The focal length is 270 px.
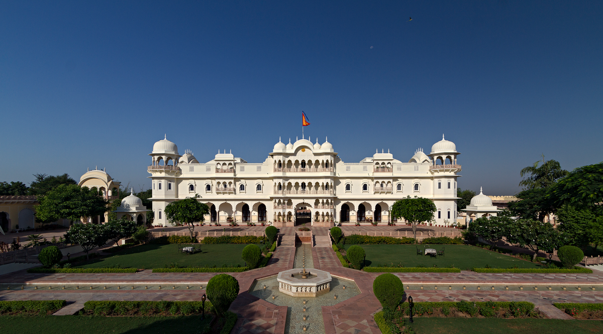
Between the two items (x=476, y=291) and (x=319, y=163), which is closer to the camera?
(x=476, y=291)

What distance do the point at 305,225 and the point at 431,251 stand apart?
57.1ft

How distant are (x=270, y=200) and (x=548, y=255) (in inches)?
1084

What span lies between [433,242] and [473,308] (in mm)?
15745

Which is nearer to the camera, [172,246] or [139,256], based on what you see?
[139,256]

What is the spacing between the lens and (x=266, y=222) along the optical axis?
3578cm

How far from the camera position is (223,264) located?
1738 centimetres

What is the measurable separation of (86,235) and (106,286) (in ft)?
23.5

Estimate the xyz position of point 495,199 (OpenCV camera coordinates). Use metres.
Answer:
(33.32, 5.65, 46.88)

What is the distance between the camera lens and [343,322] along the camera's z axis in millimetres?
9969

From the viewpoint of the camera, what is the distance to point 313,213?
35031 mm

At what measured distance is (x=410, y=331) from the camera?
29.0 feet

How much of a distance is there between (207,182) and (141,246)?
13.5 meters

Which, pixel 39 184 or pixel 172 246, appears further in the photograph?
pixel 39 184

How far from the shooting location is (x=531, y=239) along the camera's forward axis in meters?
18.4

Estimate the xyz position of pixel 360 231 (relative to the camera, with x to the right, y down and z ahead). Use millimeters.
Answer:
(6223, 6858, 28797)

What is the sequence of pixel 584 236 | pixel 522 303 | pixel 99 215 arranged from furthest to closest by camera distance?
1. pixel 99 215
2. pixel 584 236
3. pixel 522 303

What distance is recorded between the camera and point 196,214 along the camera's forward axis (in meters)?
25.3

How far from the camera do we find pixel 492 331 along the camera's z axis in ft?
30.9

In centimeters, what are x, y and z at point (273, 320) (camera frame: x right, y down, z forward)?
(-104, 564, 1000)

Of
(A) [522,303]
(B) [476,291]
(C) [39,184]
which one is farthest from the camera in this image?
(C) [39,184]

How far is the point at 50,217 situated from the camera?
2969cm

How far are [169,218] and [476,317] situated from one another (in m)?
25.1
